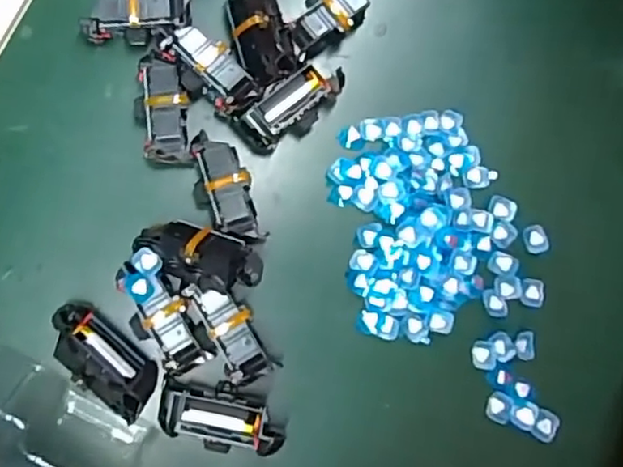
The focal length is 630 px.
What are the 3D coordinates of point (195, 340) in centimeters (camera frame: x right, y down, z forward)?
(-5.1, 4.6, 27.8)

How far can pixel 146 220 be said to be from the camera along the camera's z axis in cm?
30.2

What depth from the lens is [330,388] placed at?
0.306 m

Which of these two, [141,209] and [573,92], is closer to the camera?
[141,209]

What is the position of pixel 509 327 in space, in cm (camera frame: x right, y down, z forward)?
(8.8, 4.1, 31.6)

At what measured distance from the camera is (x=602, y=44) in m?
0.337

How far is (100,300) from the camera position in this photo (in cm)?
29.4

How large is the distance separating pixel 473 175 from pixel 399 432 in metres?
0.124

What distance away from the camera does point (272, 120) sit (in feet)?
0.947

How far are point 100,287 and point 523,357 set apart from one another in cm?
19.7

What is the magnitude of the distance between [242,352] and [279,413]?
0.131ft

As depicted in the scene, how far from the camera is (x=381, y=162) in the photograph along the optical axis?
1.010 feet

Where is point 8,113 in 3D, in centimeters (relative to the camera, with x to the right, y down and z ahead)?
(-14.8, -5.8, 28.5)

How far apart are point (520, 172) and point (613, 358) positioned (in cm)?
9.4

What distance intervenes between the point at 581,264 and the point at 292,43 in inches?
6.86

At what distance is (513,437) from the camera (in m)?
0.313

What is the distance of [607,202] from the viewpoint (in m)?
0.337

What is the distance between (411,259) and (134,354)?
0.438 feet

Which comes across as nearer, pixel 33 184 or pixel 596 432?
pixel 33 184

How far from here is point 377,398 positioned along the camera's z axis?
1.012 ft
